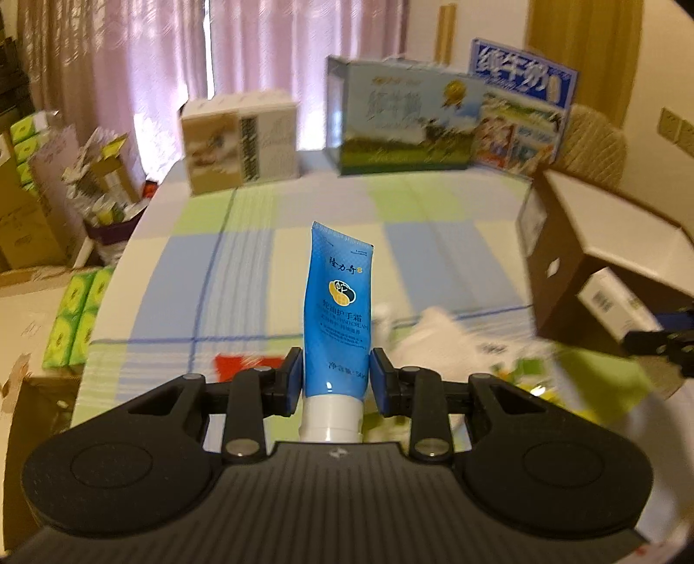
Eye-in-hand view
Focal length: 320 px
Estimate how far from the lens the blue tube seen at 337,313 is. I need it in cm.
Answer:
16.6 centimetres
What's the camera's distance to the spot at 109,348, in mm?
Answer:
264 millimetres
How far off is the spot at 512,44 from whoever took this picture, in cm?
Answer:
54.9 centimetres
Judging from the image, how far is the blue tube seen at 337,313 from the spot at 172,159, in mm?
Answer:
1479 millimetres
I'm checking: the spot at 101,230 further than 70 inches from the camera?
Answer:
no
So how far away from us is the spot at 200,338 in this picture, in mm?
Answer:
287 millimetres
